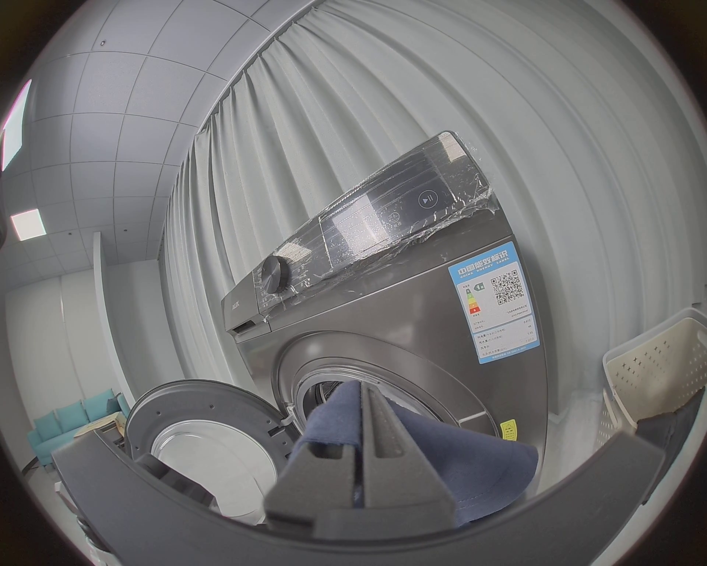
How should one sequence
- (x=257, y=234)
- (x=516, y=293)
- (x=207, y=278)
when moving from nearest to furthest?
1. (x=516, y=293)
2. (x=257, y=234)
3. (x=207, y=278)

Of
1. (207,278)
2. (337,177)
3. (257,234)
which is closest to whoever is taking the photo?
(337,177)

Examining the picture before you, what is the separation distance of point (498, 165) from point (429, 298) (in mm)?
642

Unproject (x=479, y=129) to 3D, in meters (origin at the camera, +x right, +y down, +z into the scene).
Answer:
(0.448, -0.545, 0.489)

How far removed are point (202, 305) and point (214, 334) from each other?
23.8cm

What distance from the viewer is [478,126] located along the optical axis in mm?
493

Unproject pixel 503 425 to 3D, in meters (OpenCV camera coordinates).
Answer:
(0.184, 0.177, 0.163)

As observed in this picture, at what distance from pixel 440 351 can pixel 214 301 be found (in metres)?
1.46

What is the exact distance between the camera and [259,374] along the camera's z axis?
15.91 inches

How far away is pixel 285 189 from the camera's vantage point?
87.9 centimetres

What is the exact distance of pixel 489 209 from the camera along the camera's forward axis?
14.1 cm

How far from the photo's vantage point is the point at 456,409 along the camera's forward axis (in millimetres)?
198

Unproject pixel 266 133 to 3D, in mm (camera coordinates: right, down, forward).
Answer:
(-532, -903, 908)

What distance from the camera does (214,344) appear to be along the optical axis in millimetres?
1215

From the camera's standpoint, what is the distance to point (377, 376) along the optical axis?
0.25m

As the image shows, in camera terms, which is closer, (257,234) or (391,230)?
(391,230)

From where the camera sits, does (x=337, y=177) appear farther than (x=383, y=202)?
Yes

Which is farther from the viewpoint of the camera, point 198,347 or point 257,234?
point 198,347

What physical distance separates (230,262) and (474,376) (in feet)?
4.37

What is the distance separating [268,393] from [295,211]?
2.583 ft

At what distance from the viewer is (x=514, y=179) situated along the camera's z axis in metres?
0.49

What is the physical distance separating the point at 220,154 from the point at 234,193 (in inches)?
22.02

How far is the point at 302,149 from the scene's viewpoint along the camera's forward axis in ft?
2.65
